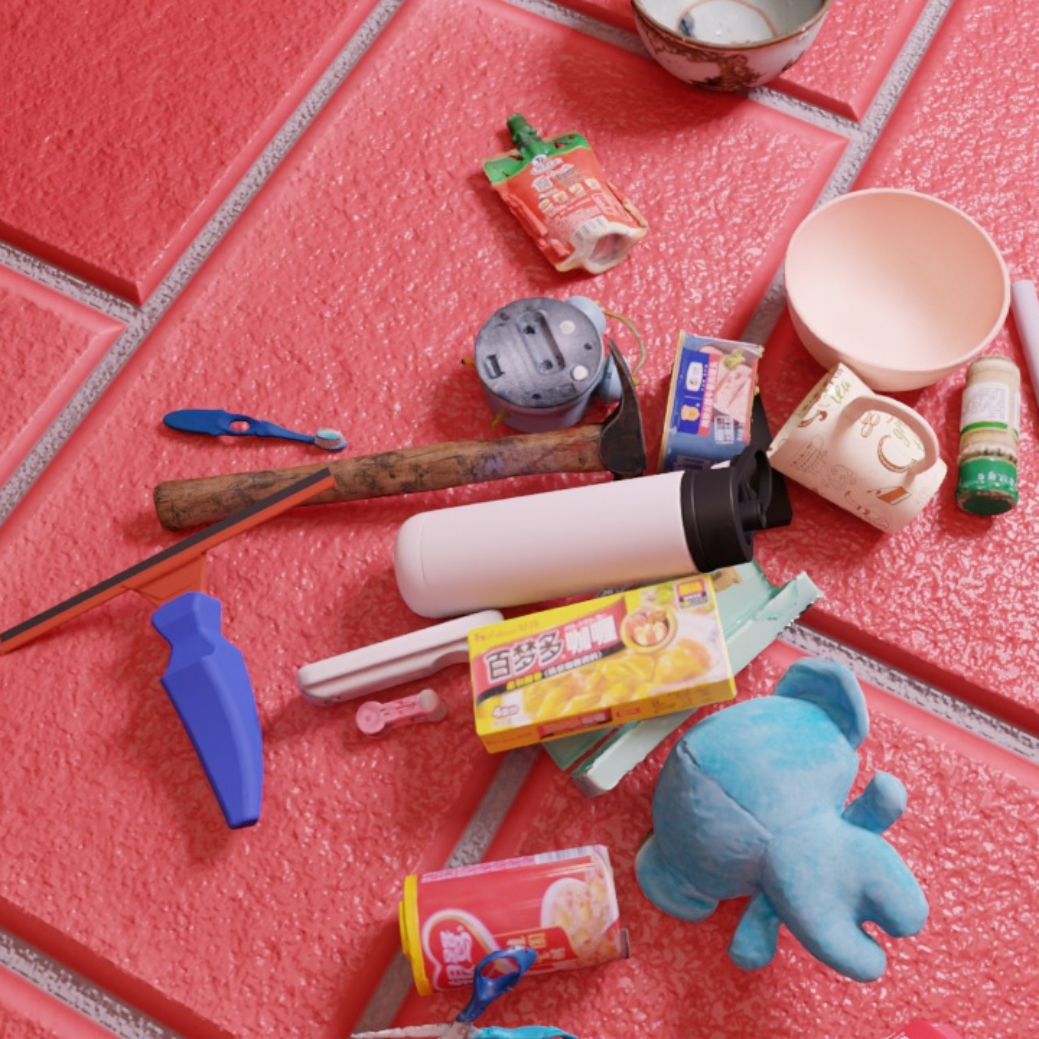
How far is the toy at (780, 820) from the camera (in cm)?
76.3
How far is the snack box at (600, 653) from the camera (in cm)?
78.3
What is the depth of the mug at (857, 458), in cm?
85.3
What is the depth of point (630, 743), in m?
0.783
